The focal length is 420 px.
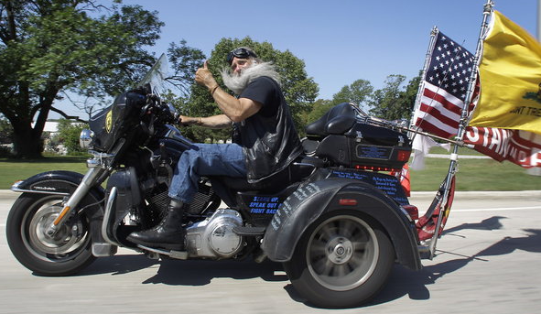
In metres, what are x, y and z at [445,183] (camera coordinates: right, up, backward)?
(1.62, -0.25, -3.91)

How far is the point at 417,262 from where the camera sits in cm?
306

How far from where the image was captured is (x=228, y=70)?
11.4 feet

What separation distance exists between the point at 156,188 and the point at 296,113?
124ft

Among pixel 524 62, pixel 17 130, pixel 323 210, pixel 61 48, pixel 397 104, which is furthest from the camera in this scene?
pixel 397 104

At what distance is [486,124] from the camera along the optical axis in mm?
3731

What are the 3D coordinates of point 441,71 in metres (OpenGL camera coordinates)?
(1.72, 0.86, -4.23)

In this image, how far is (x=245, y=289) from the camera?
3293 millimetres

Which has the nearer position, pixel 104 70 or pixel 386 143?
pixel 386 143

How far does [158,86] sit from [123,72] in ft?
52.2

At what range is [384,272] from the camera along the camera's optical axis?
120 inches

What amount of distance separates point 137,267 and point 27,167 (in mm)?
12276

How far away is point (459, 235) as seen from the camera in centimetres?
526

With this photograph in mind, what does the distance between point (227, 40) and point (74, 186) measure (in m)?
38.1

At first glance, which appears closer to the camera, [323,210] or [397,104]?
[323,210]

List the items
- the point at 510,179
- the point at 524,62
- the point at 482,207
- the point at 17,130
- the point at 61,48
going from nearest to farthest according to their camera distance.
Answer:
1. the point at 524,62
2. the point at 482,207
3. the point at 510,179
4. the point at 61,48
5. the point at 17,130

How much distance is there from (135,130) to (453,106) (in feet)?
10.2

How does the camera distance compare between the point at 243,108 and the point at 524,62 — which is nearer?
the point at 243,108

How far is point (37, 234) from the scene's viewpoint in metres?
3.38

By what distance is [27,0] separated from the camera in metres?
19.7

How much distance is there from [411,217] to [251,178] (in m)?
1.34

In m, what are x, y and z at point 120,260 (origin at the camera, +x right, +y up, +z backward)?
(-1.40, -0.97, -3.91)

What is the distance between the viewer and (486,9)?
3.63 meters
